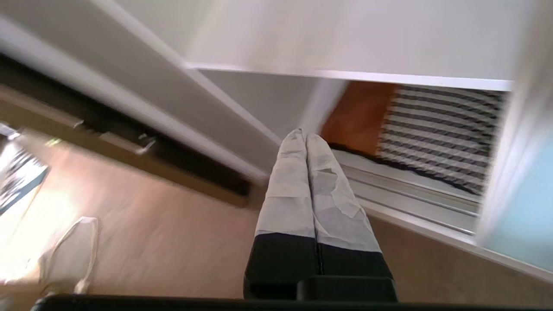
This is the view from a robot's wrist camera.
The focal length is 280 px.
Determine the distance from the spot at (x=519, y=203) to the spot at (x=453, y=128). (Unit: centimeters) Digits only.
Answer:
28.2
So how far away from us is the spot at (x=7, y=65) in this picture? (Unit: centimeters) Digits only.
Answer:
51.8
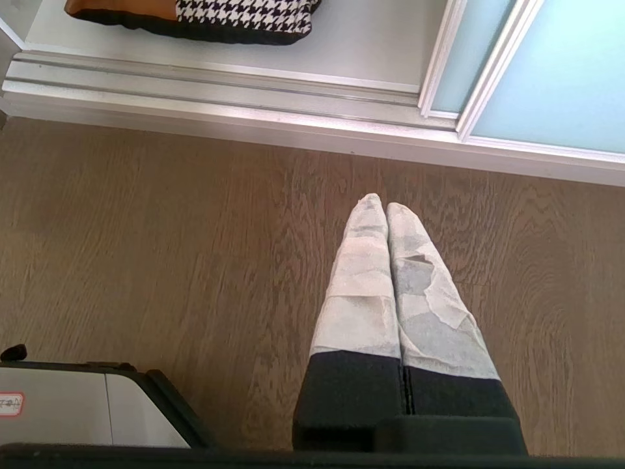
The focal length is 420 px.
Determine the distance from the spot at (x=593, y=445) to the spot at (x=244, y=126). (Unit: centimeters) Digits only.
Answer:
84.2
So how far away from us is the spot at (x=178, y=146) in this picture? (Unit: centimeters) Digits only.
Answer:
85.5
